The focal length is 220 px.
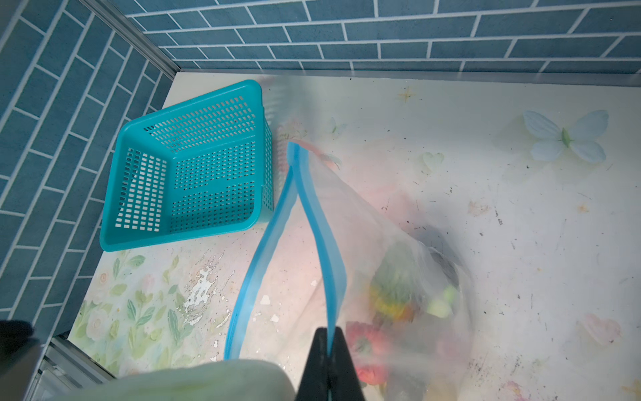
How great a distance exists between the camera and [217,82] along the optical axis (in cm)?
60.7

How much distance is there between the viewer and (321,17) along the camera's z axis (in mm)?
413

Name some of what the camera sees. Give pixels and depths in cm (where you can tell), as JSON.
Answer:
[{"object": "zipper", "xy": [323, 249], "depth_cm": 7.8}, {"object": "zip-top bag", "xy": [387, 225]}, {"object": "table", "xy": [485, 194], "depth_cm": 36.2}, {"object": "white radish", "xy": [194, 382]}, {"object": "food", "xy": [391, 306]}]

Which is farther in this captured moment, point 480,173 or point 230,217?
point 230,217

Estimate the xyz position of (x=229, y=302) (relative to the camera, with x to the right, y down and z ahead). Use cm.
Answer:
(-18.8, 17.0, 44.3)

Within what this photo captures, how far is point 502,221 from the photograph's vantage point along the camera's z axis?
347 mm

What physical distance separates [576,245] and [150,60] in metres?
1.004

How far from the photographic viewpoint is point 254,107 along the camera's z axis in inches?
16.89

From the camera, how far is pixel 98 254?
608 mm

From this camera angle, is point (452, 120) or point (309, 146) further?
point (309, 146)

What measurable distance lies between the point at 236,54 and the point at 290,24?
7.81 inches

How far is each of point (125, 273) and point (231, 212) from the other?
1.024 ft

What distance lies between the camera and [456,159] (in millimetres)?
386

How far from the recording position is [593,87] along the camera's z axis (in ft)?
1.164

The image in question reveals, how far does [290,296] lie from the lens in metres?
0.398

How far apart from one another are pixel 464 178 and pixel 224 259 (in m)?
0.473

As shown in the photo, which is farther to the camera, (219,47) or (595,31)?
(219,47)

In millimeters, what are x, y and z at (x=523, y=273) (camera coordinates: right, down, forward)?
(284, 85, 325)
